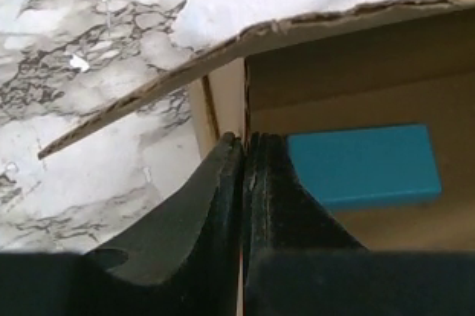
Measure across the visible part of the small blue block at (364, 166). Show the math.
Actual size ≈ 3.1 cm
Edge pixels: (361, 129), (368, 207)
Size in the image = √((368 - 361)² + (207 - 129)²) = 78 px
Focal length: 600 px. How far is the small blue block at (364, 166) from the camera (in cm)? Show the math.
Depth = focal length · actual size / size in the image = 600 · 3.1 / 78 = 23.8 cm
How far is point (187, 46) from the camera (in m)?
0.262
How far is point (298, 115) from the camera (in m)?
0.253
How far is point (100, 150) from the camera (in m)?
0.239
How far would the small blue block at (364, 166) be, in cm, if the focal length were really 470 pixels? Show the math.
Depth = focal length · actual size / size in the image = 470 · 3.1 / 78 = 18.7 cm
